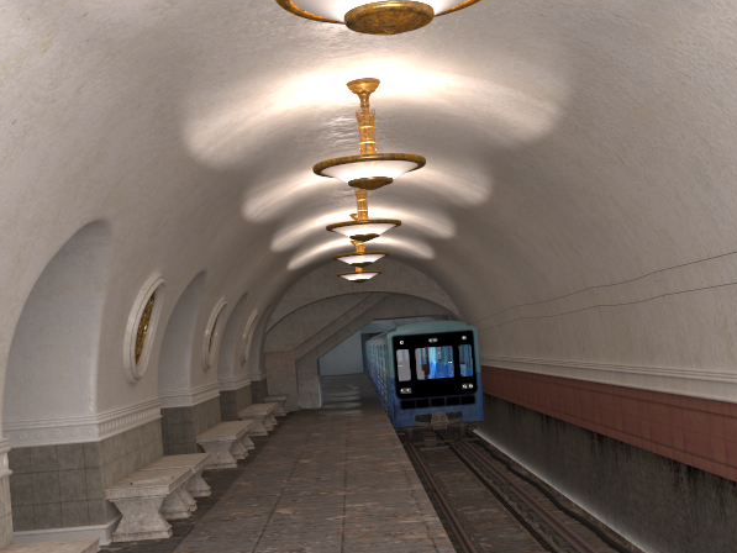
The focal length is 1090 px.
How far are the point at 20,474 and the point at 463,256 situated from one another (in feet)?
40.0

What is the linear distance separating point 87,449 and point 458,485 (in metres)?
11.6

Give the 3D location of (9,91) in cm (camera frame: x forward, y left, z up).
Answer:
(581, 187, 96)

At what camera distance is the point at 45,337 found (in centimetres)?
1022

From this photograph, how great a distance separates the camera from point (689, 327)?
998 cm

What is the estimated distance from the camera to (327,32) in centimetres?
817

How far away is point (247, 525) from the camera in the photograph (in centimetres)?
1069

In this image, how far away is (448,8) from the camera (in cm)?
505

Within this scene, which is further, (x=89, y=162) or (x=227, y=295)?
(x=227, y=295)

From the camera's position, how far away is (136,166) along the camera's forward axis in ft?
28.7

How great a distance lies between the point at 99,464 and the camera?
403 inches

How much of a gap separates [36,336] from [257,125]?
2834mm

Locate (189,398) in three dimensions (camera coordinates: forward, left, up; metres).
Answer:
(16.25, 2.66, -1.81)

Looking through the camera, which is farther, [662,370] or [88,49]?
[662,370]

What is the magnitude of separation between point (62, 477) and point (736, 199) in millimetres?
6474

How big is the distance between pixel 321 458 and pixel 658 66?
34.9 ft

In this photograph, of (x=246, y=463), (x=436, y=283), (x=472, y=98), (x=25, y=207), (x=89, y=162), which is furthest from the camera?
(x=436, y=283)

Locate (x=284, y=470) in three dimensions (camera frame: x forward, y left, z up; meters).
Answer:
(15.31, 1.18, -2.74)

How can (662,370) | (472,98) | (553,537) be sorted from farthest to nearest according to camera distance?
(553,537), (662,370), (472,98)

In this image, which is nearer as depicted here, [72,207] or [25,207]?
[25,207]

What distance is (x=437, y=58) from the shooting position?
29.6 feet

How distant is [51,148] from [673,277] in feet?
18.9

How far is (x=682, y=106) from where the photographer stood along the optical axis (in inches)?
296
